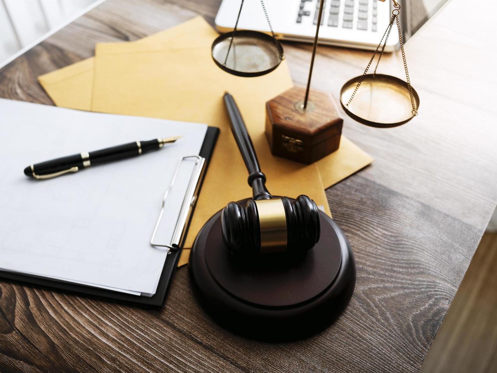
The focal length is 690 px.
camera-to-fountain pen at <94, 158> distance: 27.1 inches
the wooden sound block at <273, 284> camera distance: 22.5 inches
depth at the metal clip on clipboard at <185, 203>: 25.7 inches
